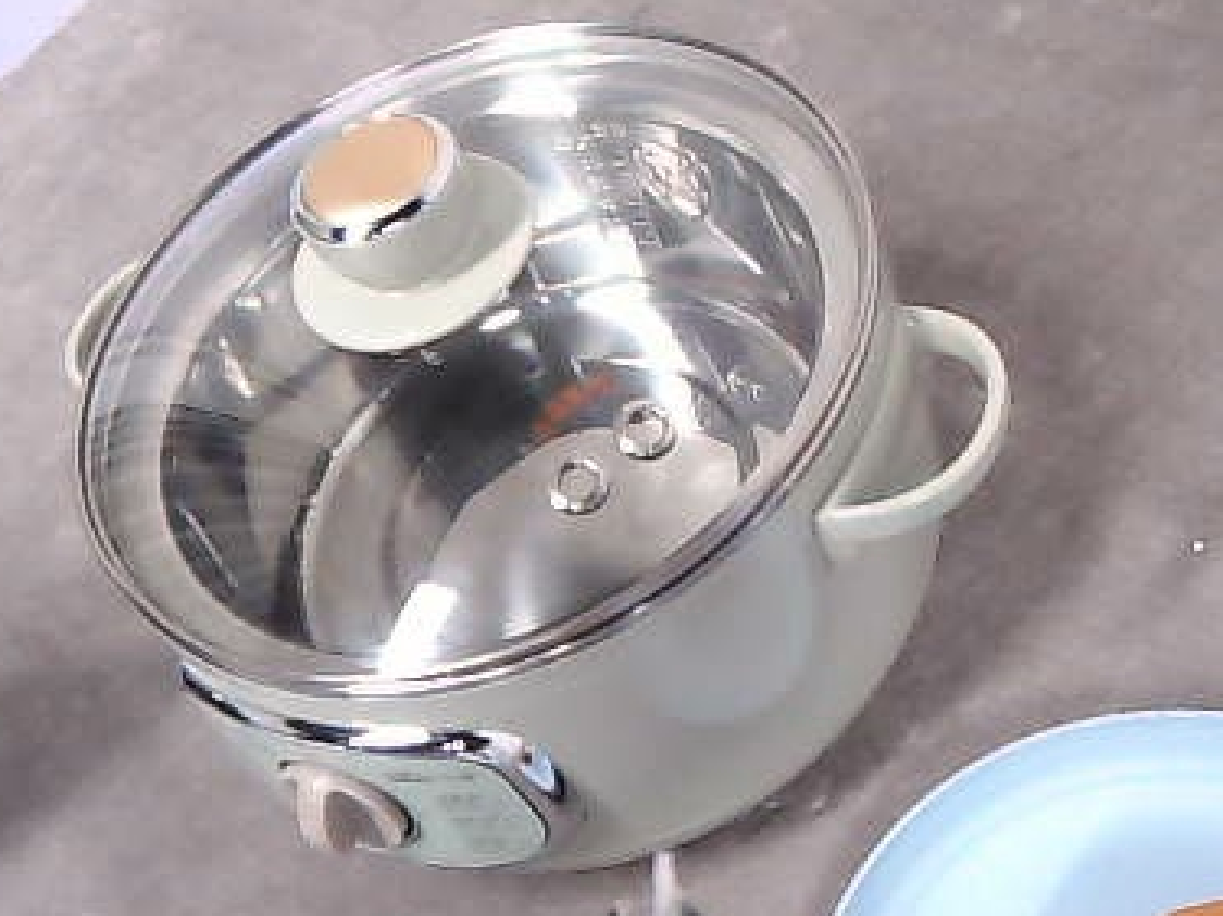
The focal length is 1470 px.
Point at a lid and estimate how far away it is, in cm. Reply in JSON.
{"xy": [350, 402], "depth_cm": 50.0}
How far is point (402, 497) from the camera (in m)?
0.516
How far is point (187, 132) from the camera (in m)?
0.744
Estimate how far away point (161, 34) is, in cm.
79.5
